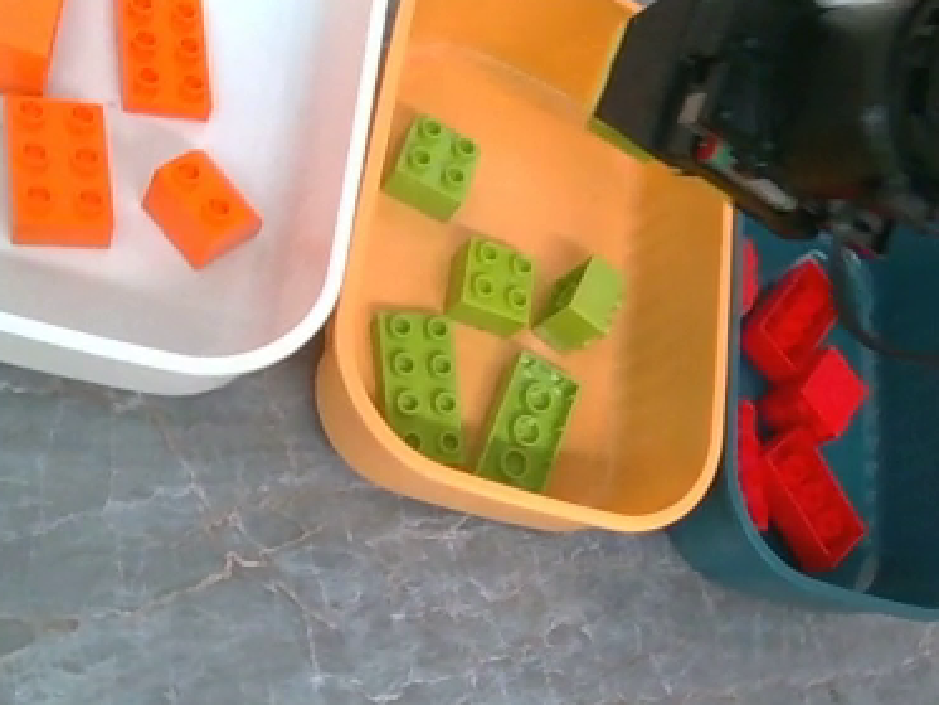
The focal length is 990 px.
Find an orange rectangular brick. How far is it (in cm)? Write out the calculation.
Location: (59, 180)
Edge pixels: (53, 101), (64, 246)
Span in pixels = sqrt((64 - 53)^2 + (246 - 101)^2) = 145 px
Actual span ≈ 5.1 cm
Distance = focal length * actual span / span in pixels = 990 * 5.1 / 145 = 34.8 cm
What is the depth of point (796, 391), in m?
0.487
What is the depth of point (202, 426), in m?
0.364
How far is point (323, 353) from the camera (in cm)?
36.2
